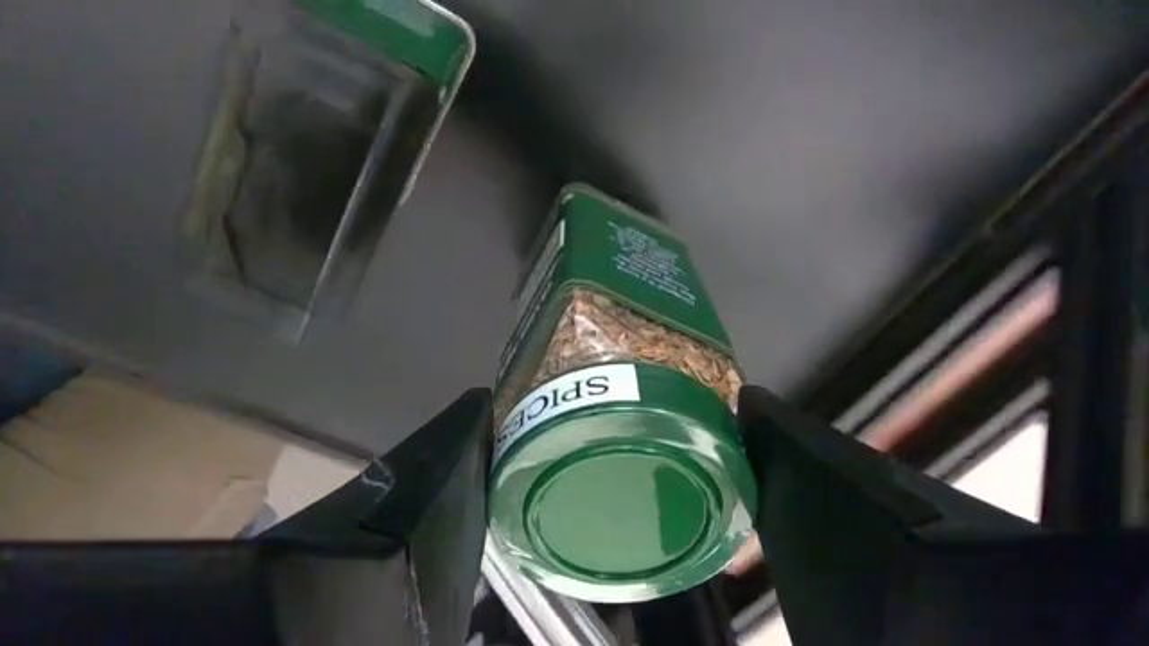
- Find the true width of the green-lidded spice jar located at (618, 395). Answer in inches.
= 1.7
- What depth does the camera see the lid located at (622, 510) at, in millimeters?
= 92
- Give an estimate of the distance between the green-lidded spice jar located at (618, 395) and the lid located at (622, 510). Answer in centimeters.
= 2.0
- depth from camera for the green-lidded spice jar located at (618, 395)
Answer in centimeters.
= 8.7
